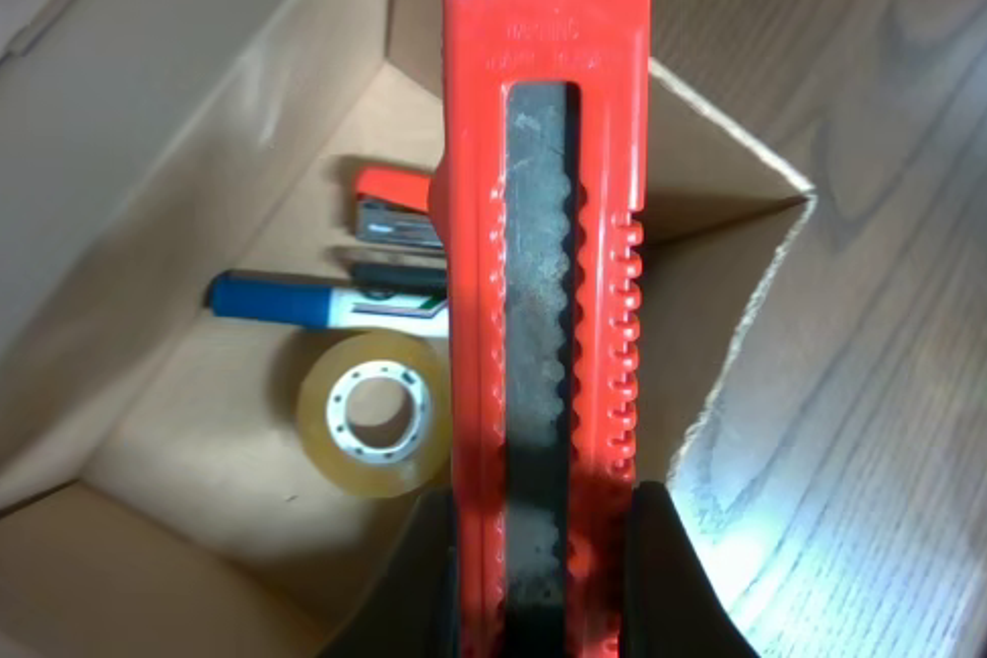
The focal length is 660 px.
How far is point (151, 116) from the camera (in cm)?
14.8
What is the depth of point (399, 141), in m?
0.25
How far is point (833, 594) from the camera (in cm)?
28.7
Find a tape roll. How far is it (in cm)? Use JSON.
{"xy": [370, 468], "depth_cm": 22.4}
